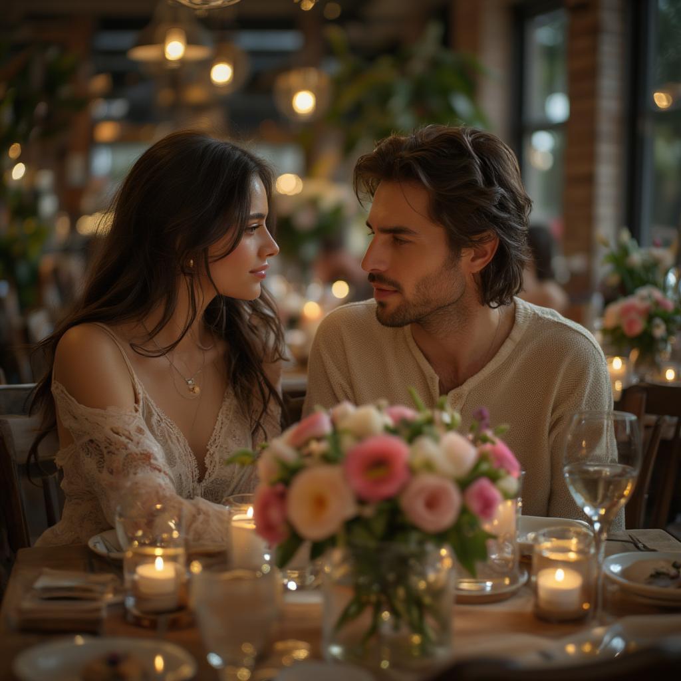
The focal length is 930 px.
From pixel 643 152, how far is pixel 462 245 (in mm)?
4356

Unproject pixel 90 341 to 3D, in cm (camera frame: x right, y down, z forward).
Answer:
(-55, 0, 205)

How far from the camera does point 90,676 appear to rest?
110 cm

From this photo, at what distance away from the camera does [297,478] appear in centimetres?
110

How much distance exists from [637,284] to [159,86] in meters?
6.01

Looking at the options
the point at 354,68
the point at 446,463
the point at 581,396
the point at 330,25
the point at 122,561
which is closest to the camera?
the point at 446,463

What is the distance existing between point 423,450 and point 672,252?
3108 mm

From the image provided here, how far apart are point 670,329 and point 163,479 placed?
2.10 meters

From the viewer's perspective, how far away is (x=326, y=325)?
2367mm

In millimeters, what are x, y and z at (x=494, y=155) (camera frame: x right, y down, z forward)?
(379, -454, 2285)

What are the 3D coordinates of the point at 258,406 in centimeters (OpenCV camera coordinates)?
(-21, 17, 235)

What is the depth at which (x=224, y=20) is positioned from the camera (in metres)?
5.71

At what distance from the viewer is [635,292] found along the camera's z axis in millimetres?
3486

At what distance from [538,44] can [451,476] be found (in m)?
7.29

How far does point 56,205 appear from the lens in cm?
1263

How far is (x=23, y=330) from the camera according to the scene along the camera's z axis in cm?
500

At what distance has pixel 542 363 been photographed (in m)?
2.14

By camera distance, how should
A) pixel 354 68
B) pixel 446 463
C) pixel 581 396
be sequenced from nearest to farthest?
1. pixel 446 463
2. pixel 581 396
3. pixel 354 68

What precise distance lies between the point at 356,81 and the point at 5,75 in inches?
109

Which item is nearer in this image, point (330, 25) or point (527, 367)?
point (527, 367)

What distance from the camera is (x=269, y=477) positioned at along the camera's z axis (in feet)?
3.77

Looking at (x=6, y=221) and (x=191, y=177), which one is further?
(x=6, y=221)

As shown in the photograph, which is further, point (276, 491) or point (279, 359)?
point (279, 359)
